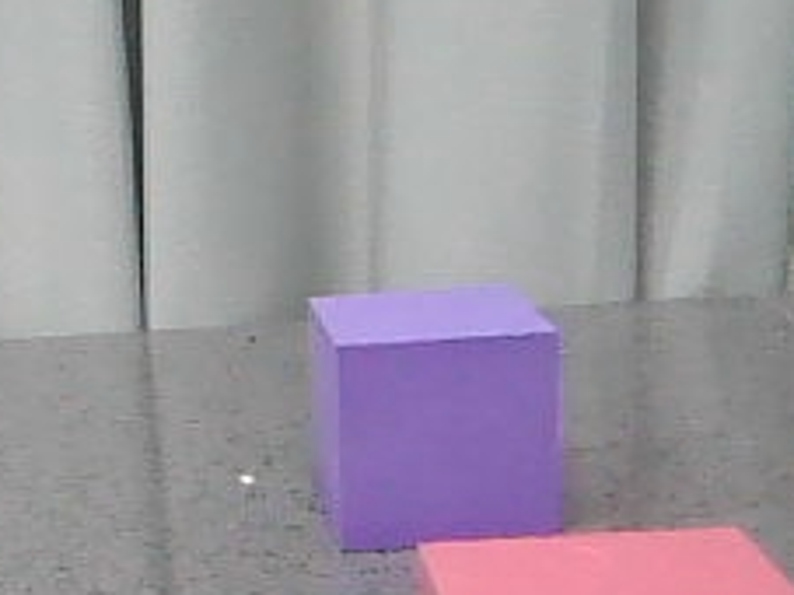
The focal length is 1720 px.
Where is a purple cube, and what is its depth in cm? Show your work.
Position in the image: (431, 383)
Endpoints: (318, 423), (559, 411)
Size in pixels = √((559 - 318)² + (423 - 411)²) = 241 px
Actual size ≈ 6.5 cm
Distance = focal length × actual size / size in pixels = 1720 × 6.5 / 241 = 46.4 cm
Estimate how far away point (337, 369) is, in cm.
46.0
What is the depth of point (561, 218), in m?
0.72
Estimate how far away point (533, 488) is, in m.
0.47
